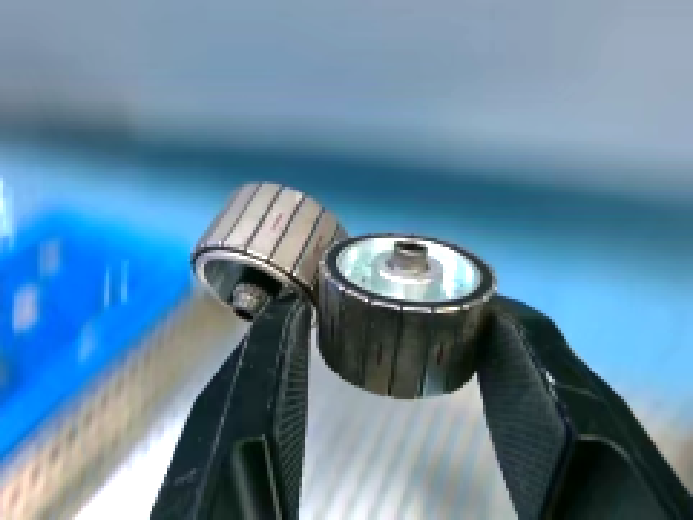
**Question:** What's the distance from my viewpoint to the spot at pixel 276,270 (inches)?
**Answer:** 3.7

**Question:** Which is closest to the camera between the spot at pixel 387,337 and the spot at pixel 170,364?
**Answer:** spot at pixel 387,337

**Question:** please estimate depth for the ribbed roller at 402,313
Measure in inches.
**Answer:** 3.0

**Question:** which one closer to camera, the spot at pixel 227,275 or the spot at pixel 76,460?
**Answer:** spot at pixel 227,275

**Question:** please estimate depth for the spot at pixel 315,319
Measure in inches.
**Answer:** 4.0

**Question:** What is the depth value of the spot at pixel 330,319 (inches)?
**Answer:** 3.4

